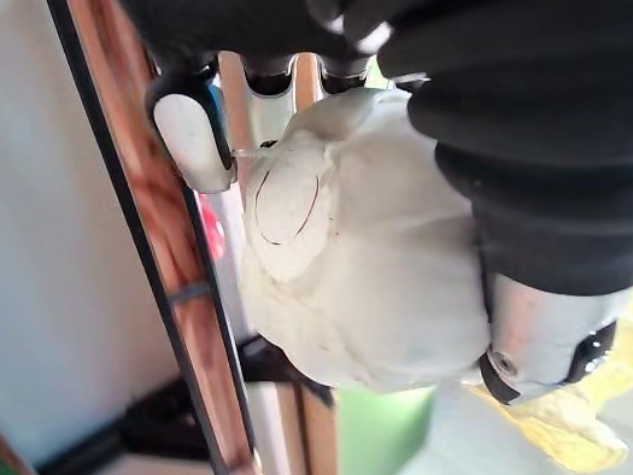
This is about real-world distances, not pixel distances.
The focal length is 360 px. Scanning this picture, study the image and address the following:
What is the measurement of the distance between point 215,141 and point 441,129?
0.276 ft

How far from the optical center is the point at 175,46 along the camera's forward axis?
9.0 centimetres

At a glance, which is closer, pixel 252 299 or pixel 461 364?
pixel 461 364

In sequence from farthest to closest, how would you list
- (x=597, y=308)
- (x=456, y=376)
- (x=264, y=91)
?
(x=264, y=91), (x=456, y=376), (x=597, y=308)

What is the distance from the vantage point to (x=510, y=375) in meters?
0.085

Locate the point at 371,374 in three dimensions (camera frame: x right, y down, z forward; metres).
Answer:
(0.014, 0.035, 0.091)

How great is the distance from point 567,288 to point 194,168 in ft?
0.374

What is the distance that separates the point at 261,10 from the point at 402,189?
4.7 cm

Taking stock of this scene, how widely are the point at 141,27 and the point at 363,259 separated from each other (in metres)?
0.073

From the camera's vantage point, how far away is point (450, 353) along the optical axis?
8.4cm

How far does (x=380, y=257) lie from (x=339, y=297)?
0.016 m

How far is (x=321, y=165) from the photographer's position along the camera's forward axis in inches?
3.73

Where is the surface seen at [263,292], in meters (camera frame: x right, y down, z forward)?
(-0.016, 0.017, 0.109)

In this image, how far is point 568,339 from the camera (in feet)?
0.243

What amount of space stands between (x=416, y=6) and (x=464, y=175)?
0.092 feet

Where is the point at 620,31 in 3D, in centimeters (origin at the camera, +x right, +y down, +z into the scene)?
(3.4, -2.3, 4.2)

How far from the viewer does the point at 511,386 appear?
8.6 centimetres

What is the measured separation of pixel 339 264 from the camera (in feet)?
0.303

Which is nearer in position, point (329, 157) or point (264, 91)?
point (329, 157)

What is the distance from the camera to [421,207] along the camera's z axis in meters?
0.082

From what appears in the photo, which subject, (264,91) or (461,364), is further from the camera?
(264,91)

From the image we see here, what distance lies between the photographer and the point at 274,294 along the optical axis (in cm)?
10.7

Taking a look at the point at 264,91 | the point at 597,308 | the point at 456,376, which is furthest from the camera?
the point at 264,91
